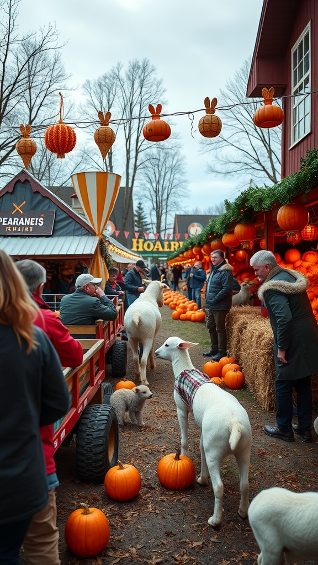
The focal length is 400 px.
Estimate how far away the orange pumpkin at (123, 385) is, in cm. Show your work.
Endpoints: (114, 386), (136, 385)
Physical size ≈ 31.8 cm
Size in pixels = √((136 − 114)² + (386 − 385)²) = 22 px
Depth = focal length × physical size / size in pixels = 400 × 31.8 / 22 = 578.2 cm
